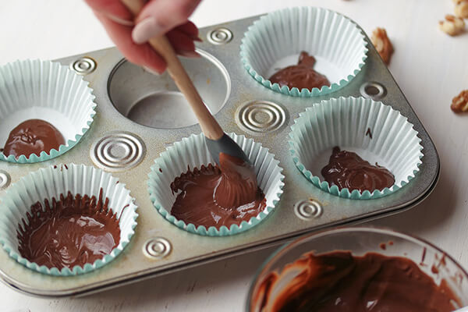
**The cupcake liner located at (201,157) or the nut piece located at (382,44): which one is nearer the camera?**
cupcake liner

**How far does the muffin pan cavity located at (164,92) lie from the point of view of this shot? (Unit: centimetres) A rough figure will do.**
57

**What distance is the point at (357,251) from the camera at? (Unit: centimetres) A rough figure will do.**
44

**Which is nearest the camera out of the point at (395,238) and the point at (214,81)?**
point at (395,238)

